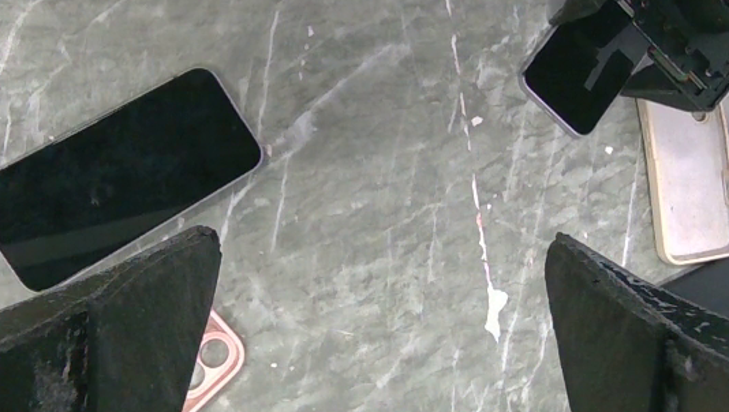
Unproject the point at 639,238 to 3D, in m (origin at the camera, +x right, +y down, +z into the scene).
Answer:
(0.211, 0.025, 0.440)

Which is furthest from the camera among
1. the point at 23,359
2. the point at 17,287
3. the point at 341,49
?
the point at 341,49

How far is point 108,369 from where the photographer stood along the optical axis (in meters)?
0.10

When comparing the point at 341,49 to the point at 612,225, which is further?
the point at 612,225

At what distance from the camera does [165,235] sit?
352 millimetres

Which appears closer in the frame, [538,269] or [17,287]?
[17,287]

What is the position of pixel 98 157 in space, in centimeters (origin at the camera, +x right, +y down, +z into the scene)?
(-14.9, -2.8, 34.1)

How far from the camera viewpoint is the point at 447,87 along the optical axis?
404 mm

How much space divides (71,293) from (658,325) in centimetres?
9.4

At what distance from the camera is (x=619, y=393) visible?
0.10 m

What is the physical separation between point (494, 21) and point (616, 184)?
154 mm

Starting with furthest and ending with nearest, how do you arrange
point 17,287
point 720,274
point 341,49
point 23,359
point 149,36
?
point 720,274
point 341,49
point 149,36
point 17,287
point 23,359

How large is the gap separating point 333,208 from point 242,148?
0.07 meters

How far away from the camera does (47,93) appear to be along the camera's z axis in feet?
1.11

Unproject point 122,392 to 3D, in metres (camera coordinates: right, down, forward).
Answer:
(-0.041, 0.031, 0.104)

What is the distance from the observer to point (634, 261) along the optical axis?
0.44 meters

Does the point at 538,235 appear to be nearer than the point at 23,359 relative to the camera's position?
No

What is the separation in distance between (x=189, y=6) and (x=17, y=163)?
0.432 feet

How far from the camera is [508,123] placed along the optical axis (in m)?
0.41

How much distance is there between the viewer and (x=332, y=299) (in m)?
0.38

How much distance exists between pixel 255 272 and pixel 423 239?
110 millimetres

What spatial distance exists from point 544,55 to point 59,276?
1.119ft

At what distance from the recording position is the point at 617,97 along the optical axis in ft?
1.45
